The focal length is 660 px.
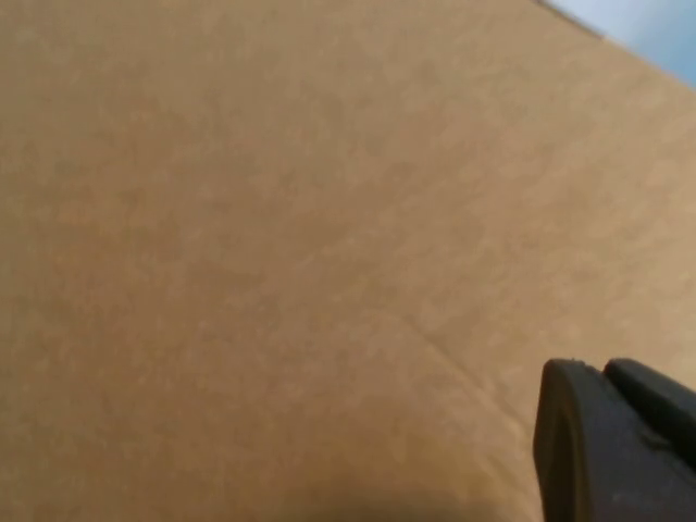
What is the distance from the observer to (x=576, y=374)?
0.11 meters

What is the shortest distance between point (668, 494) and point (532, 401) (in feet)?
0.35

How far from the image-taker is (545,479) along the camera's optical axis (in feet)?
0.36

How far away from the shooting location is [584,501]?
0.07 meters

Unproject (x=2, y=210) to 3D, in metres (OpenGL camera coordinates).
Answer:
(-0.099, 0.016, -0.191)

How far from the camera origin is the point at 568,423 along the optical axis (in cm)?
9.7

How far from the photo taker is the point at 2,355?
164mm

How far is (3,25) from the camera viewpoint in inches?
9.64

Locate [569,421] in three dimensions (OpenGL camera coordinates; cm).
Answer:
(3.2, -2.2, -9.6)

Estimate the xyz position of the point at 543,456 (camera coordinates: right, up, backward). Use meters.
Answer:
(0.033, -0.032, -0.114)

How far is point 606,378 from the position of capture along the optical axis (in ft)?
0.35

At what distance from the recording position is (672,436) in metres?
0.09

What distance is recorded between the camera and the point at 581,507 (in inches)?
2.97
